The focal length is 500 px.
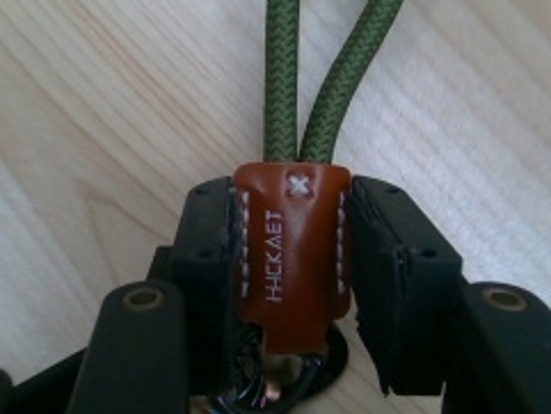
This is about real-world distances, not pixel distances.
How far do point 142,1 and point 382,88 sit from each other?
0.06m

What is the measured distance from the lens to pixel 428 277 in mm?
75

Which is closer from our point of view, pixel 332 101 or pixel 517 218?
pixel 332 101

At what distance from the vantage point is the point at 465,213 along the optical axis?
4.82 inches

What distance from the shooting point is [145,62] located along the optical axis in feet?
0.40

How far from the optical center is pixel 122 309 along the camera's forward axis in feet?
0.22

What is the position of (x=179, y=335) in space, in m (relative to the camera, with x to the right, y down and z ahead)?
(-0.012, 0.016, 0.064)

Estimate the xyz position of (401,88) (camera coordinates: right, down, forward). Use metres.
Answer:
(0.031, -0.029, 0.123)

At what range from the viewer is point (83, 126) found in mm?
122

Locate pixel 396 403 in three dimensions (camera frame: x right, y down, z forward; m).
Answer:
(0.029, 0.047, 0.121)

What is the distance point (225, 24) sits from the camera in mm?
123

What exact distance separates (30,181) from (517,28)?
127 millimetres

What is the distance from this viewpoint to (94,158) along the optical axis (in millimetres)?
122

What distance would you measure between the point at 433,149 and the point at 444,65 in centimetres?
2.1

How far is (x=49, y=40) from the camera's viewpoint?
0.12 meters

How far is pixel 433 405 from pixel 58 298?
9.4cm

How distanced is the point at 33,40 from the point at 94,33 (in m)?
0.02

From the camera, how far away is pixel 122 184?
0.12m

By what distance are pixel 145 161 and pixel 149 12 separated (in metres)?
0.04

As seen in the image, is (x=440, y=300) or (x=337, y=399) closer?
(x=440, y=300)

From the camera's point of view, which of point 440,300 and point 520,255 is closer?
point 440,300
